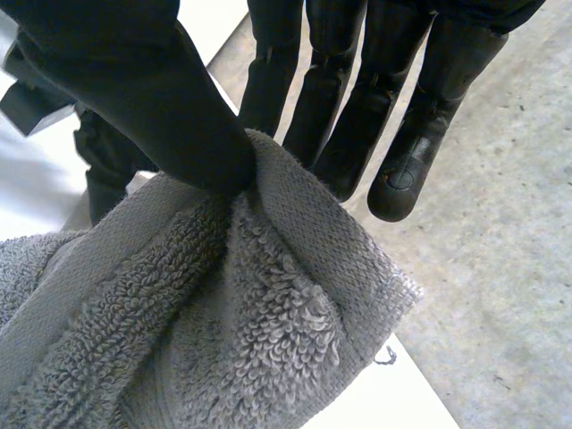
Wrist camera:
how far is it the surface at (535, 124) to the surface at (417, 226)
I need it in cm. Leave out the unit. 25.7
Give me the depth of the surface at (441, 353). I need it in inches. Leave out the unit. 25.1
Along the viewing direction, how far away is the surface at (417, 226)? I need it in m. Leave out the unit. 0.675
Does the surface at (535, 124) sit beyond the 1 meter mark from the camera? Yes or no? No.
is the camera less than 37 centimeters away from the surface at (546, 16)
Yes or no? No.
